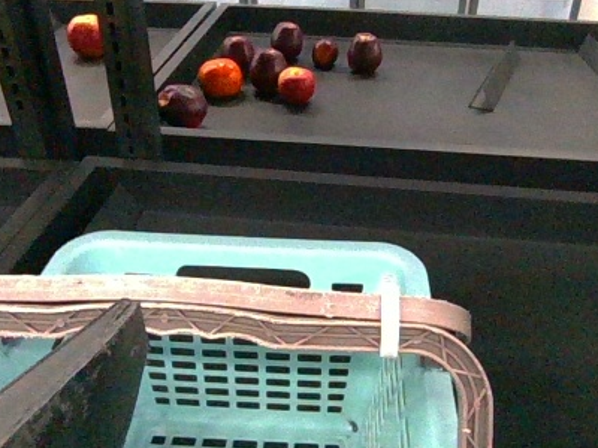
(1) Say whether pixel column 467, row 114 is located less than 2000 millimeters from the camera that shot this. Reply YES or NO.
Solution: YES.
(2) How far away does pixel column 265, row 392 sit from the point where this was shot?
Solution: 52.5 centimeters.
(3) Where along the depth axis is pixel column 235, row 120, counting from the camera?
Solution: 111.7 centimeters.
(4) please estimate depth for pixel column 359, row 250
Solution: 45.5 centimeters.
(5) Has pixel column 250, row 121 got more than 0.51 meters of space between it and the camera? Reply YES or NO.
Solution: YES.
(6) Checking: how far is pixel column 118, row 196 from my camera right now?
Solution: 83.0 centimeters.
